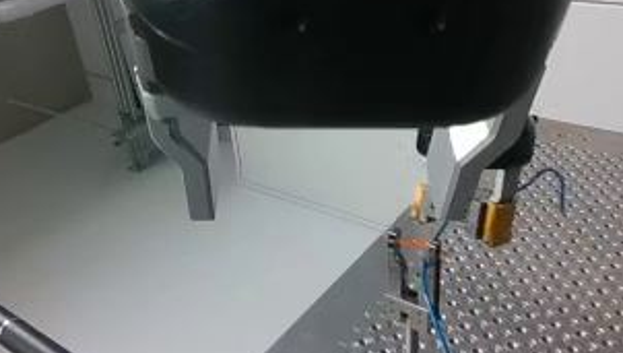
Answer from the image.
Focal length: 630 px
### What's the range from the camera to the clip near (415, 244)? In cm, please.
~37.2 centimeters

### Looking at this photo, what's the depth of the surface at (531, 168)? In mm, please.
~743 millimeters

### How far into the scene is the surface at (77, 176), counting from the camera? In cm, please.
~224.8 centimeters

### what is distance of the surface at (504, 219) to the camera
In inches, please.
~17.0 inches

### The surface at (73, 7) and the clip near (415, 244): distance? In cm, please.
~263.2 centimeters

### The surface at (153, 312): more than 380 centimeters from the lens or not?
No

